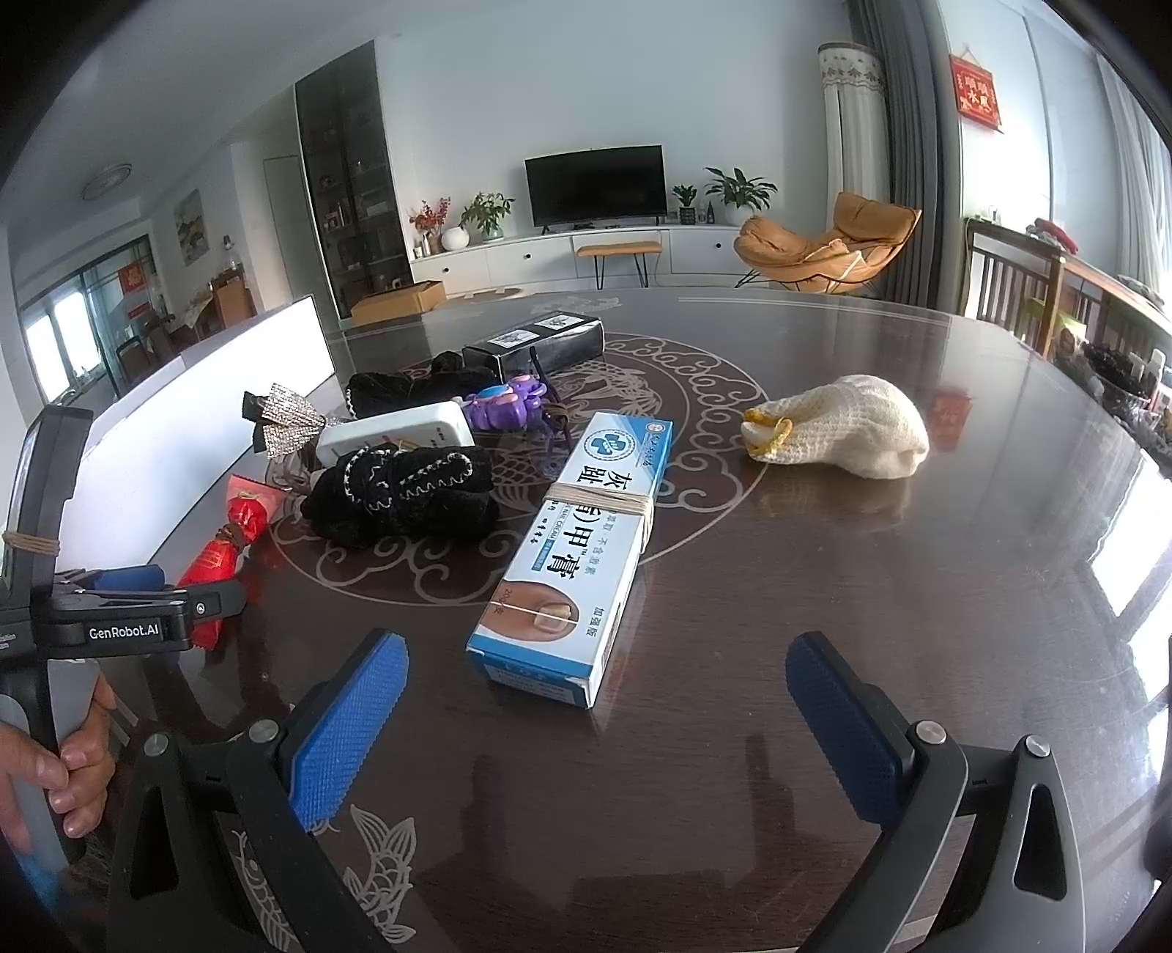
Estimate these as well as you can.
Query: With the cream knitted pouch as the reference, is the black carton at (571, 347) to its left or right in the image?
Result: left
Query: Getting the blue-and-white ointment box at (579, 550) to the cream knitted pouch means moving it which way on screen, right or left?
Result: right
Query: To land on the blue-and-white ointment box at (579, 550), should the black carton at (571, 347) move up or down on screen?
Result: down
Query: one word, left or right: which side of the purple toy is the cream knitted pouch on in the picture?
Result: right
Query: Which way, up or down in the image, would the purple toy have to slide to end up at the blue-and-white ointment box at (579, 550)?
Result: down
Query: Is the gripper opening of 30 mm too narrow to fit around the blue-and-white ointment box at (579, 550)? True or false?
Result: True
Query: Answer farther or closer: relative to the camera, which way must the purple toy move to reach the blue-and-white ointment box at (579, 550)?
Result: closer
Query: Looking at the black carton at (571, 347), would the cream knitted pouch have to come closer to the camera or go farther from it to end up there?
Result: farther
